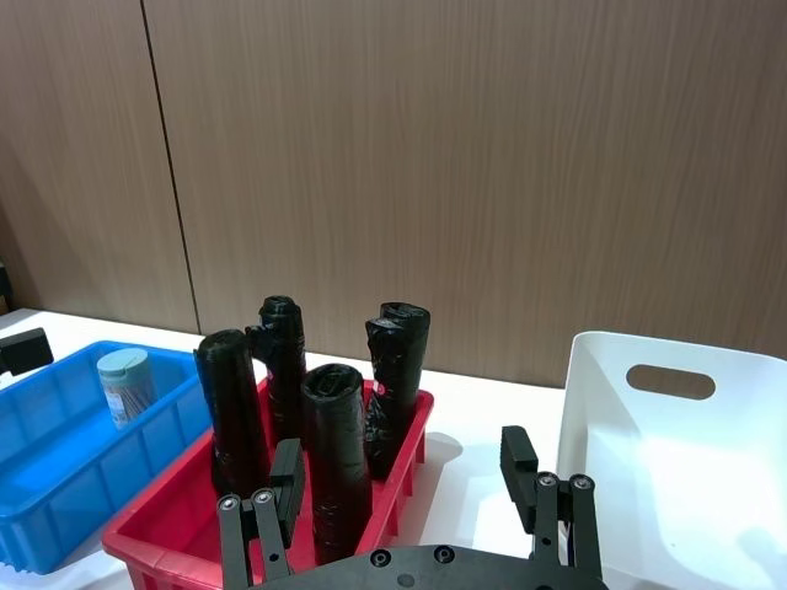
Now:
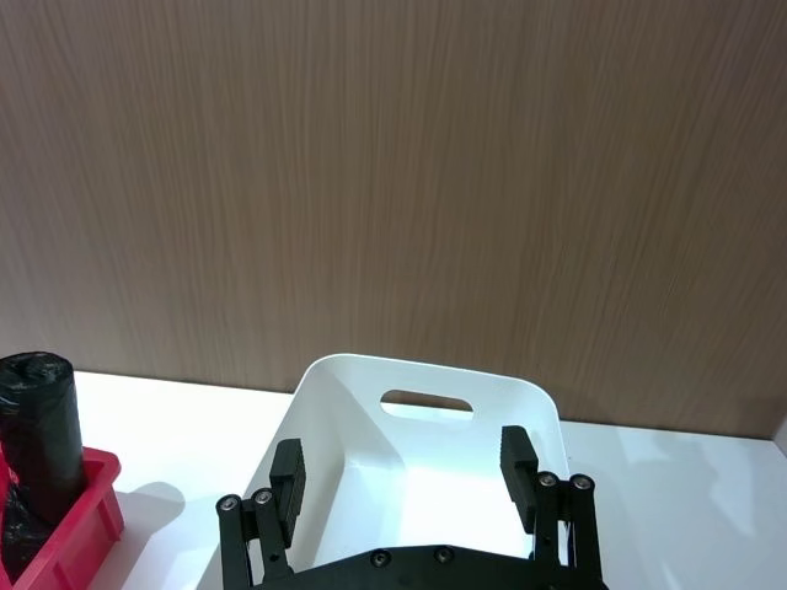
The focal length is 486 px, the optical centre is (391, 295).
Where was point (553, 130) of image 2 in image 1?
out of view
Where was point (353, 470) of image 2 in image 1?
[595, 436]
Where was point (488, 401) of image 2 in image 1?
[731, 375]
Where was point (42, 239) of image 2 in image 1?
[348, 250]
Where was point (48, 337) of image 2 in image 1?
[331, 329]
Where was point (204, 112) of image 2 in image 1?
[491, 151]
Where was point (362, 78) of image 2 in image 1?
[619, 120]
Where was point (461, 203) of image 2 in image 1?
[695, 214]
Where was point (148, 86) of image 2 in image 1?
[453, 135]
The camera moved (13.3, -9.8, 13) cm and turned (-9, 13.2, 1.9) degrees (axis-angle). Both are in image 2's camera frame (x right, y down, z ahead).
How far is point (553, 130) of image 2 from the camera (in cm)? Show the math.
Match in image 1: out of view, so can't triangulate
Depth ≈ 37.3 cm
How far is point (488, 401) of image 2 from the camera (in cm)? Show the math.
Match in image 1: (731, 375)
Lens distortion: small
With the camera's turn undone = (731, 375) rotated by (9, -13.2, -1.9) degrees = (583, 285)
Disparity in y = 285 - 401 = -116 px
Pixels from centre = 285 - 295 = -10 px
Depth = (focal length × move down - pixels from centre × move ahead) / disparity = (486 × (-9.8) - (-10) × 13) / (-116) = (-4762.8 - (-130)) / (-116) = -4632.8 / (-116) = 39.9 cm
